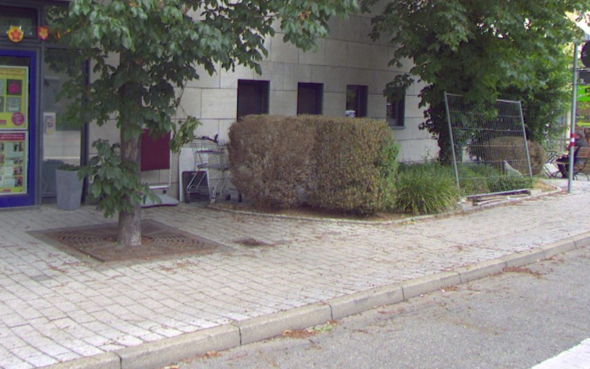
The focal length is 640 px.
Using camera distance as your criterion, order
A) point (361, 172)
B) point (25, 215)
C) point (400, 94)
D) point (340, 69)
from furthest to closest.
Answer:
point (400, 94) > point (340, 69) > point (361, 172) > point (25, 215)

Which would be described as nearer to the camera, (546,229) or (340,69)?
(546,229)

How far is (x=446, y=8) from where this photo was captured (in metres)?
9.81

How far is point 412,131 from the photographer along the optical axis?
50.6 ft

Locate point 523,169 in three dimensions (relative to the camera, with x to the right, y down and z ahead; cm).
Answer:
(506, -38, 1552)

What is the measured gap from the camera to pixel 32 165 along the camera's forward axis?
8.71m

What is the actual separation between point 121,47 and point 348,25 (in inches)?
316

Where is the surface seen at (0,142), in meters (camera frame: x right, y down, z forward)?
(-4.09, -0.53, 8.37)

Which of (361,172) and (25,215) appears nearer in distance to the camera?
(25,215)

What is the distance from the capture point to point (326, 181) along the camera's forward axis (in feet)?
31.4

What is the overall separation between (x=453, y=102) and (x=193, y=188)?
5498 mm

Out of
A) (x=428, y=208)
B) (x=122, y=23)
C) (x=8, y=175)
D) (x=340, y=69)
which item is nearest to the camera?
(x=122, y=23)

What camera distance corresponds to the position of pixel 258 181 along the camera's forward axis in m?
9.44

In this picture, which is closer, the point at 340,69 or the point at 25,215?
the point at 25,215

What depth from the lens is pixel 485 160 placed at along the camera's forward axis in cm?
1521

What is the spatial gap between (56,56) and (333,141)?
13.8 ft

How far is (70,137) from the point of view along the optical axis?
9065 mm

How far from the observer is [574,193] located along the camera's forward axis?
47.3ft

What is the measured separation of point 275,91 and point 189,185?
2585 millimetres

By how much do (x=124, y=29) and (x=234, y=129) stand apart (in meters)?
4.76

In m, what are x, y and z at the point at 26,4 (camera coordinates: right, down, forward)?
(-3.76, -2.43, 8.35)

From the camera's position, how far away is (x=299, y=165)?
9.38 metres

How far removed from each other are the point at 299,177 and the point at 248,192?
80 cm
